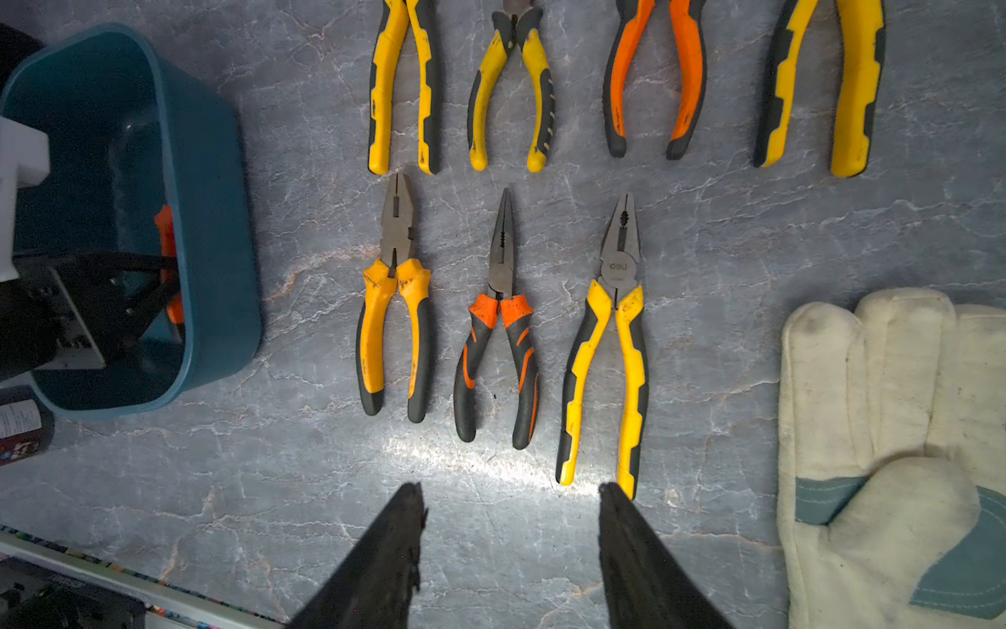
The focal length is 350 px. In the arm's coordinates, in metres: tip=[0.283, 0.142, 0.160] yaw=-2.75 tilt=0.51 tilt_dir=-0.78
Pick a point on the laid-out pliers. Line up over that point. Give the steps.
Laid-out pliers: at (616, 289)
Going straight down, the gripper lands at: (553, 385)
Error right in the image ≈ 0.039 m
Error up in the image ≈ 0.061 m
Image right, in the arm's axes = (cos(yaw), sin(yaw)) = (cos(-2.75), sin(-2.75)) = (-0.924, -0.382)
Image up, in the arm's axes = (-sin(yaw), cos(yaw)) = (0.382, -0.924)
Move = error right · image right + error up · image up = 0.039 · (-0.924, -0.382) + 0.061 · (0.382, -0.924) = (-0.013, -0.071) m
New position = tip + move = (0.283, 0.142) + (-0.013, -0.071) = (0.270, 0.071) m
Distance to move = √((-0.013)² + (-0.071)²) = 0.072 m
Lined up before the move (within 0.02 m)? 0.072 ≥ 0.02, so no
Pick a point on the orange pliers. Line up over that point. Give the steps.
Orange pliers: at (693, 60)
Going straight down, the gripper lands at: (553, 385)
Error right in the image ≈ 0.080 m
Error up in the image ≈ 0.183 m
Image right, in the arm's axes = (cos(yaw), sin(yaw)) = (cos(-2.75), sin(-2.75)) = (-0.924, -0.382)
Image up, in the arm's axes = (-sin(yaw), cos(yaw)) = (0.382, -0.924)
Move = error right · image right + error up · image up = 0.080 · (-0.924, -0.382) + 0.183 · (0.382, -0.924) = (-0.004, -0.200) m
New position = tip + move = (0.283, 0.142) + (-0.004, -0.200) = (0.279, -0.058) m
Distance to move = √((-0.004)² + (-0.200)²) = 0.200 m
Lined up before the move (within 0.02 m)? 0.200 ≥ 0.02, so no
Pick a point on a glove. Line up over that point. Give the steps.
Glove: at (892, 381)
Going straight down, the gripper lands at: (553, 385)
Error right in the image ≈ 0.181 m
Error up in the image ≈ 0.015 m
Image right, in the arm's axes = (cos(yaw), sin(yaw)) = (cos(-2.75), sin(-2.75)) = (-0.924, -0.382)
Image up, in the arm's axes = (-sin(yaw), cos(yaw)) = (0.382, -0.924)
Move = error right · image right + error up · image up = 0.181 · (-0.924, -0.382) + 0.015 · (0.382, -0.924) = (-0.162, -0.083) m
New position = tip + move = (0.283, 0.142) + (-0.162, -0.083) = (0.121, 0.059) m
Distance to move = √((-0.162)² + (-0.083)²) = 0.182 m
Lined up before the move (within 0.02 m)? 0.182 ≥ 0.02, so no
